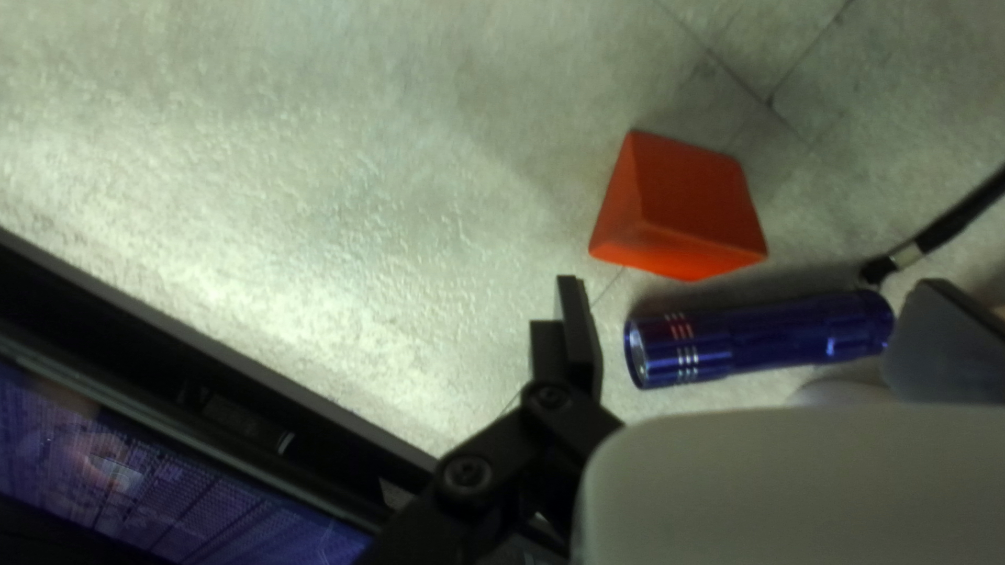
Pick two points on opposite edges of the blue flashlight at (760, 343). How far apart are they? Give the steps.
Physical size ≈ 2.2 cm
Endpoints: (755, 304), (764, 369)
Apparent size = √((764 - 755)² + (369 - 304)²) = 66 px
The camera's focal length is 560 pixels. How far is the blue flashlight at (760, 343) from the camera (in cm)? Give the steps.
Depth = focal length · physical size / apparent size = 560 · 2.2 / 66 = 18.7 cm
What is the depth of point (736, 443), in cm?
7.6
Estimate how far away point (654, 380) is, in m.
0.184
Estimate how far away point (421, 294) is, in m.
0.191
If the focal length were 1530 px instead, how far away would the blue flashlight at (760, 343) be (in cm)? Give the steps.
Depth = focal length · physical size / apparent size = 1530 · 2.2 / 66 = 51.0 cm
